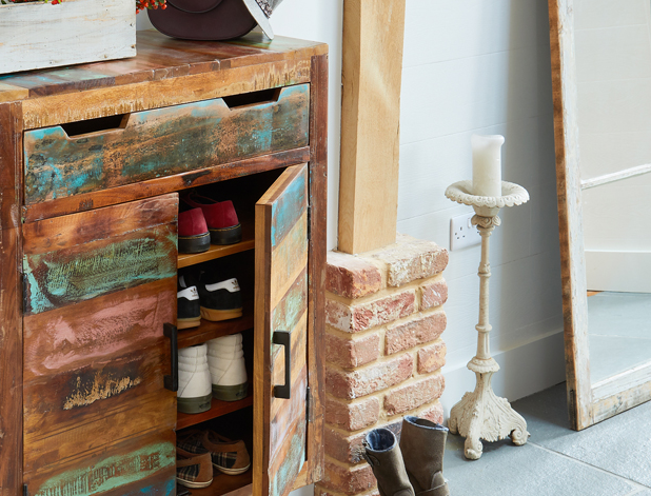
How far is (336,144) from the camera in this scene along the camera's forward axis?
258 centimetres

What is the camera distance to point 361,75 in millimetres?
2524

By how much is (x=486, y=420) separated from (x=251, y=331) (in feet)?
3.14

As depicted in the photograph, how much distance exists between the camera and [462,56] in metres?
2.96

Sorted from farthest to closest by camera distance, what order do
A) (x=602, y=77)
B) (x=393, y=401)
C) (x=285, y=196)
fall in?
(x=602, y=77) → (x=393, y=401) → (x=285, y=196)

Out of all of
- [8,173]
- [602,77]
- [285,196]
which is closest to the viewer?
[8,173]

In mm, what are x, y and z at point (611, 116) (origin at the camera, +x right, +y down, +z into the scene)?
(755, -347, 3198)

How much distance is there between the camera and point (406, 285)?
2.64 m

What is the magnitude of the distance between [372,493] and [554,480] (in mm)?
465

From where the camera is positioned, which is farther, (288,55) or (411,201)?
(411,201)

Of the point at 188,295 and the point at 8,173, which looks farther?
the point at 188,295

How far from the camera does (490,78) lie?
10.0 ft

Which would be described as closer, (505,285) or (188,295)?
(188,295)

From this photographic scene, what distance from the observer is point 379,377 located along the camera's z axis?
2.61 m

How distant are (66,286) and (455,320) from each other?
4.86 feet

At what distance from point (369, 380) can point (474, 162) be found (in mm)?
620

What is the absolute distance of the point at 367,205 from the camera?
2.62 meters

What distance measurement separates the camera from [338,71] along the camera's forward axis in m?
2.55

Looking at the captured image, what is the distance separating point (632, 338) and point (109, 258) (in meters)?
1.87

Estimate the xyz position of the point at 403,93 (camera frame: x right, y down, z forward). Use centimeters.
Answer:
(18, -37, 283)

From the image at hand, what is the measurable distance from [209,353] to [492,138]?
102 cm

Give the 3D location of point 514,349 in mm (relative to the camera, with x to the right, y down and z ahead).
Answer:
(519, 280, 3265)

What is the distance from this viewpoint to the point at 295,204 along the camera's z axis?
2.09m
